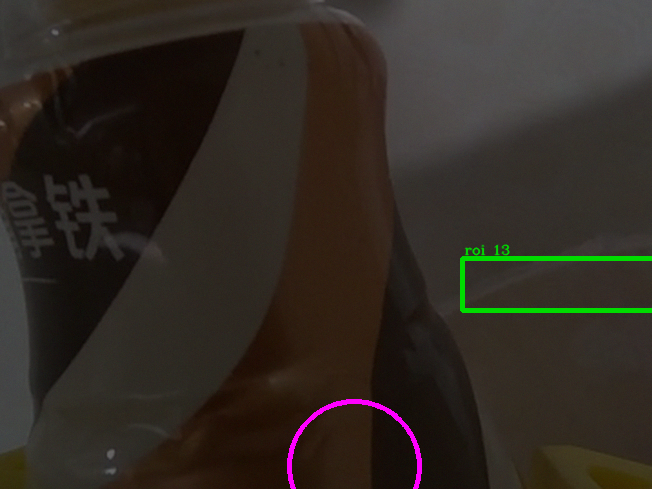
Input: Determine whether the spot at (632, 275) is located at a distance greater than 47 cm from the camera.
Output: nope
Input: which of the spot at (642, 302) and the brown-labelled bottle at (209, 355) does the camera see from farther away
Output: the spot at (642, 302)
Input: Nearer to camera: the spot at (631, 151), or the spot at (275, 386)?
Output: the spot at (275, 386)
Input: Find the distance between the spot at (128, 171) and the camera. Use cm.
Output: 6.3 cm
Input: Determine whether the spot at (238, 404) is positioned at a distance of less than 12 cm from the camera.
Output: yep
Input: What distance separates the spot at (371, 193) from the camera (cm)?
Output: 7.2 cm
